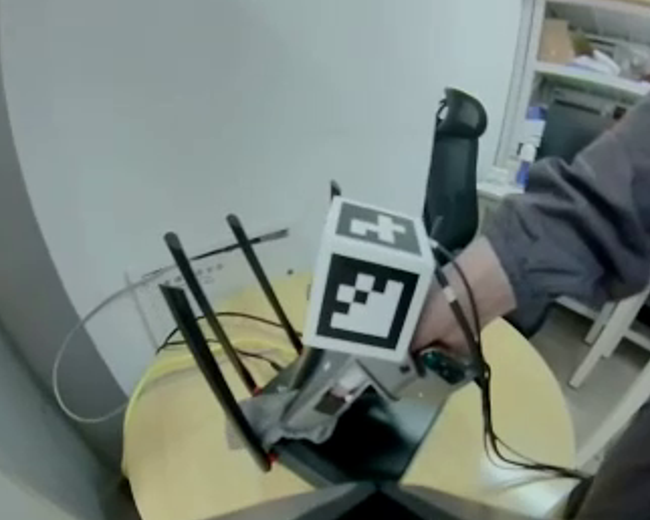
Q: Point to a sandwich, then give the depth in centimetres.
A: The camera can't see the sandwich from here.
